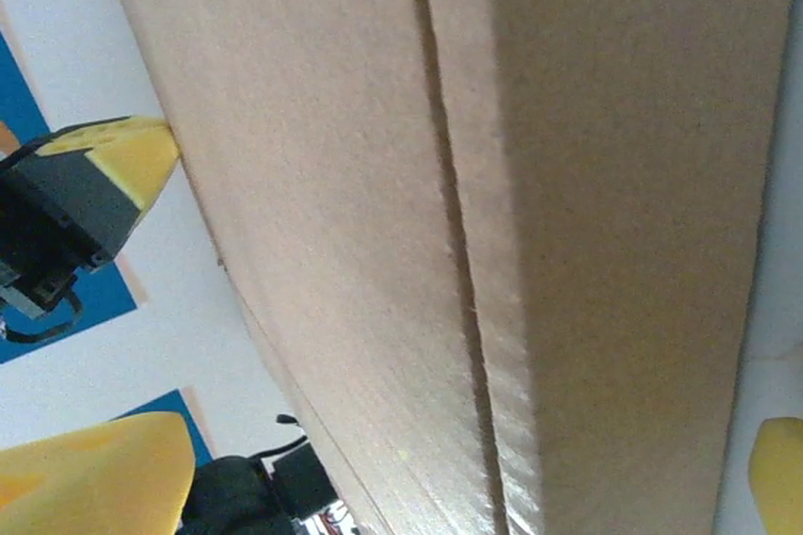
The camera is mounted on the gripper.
Need to align with the paper box at (582, 179): what's my horizontal and vertical correction?
=> Right 0.5in / up 2.0in.
Work out how far the paper box at (582, 179) is from the camera's viewpoint.
=> Approx. 2.5in.
